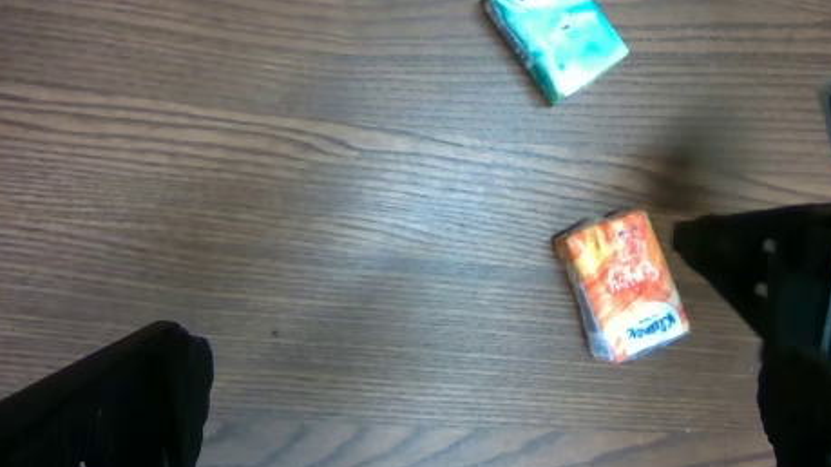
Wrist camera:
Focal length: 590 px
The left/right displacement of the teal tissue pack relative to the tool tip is 4.8 cm to the right.
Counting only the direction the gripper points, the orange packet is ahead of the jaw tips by 19.9 cm.
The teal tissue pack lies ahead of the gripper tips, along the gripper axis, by 26.0 cm.
